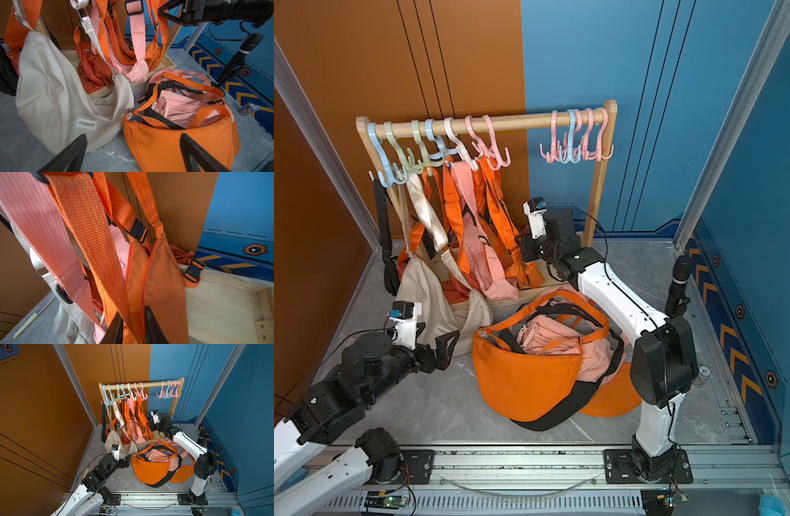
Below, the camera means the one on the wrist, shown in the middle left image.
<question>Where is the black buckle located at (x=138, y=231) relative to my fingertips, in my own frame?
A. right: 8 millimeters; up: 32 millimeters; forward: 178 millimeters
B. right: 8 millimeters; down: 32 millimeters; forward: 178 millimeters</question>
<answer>A. right: 8 millimeters; up: 32 millimeters; forward: 178 millimeters</answer>
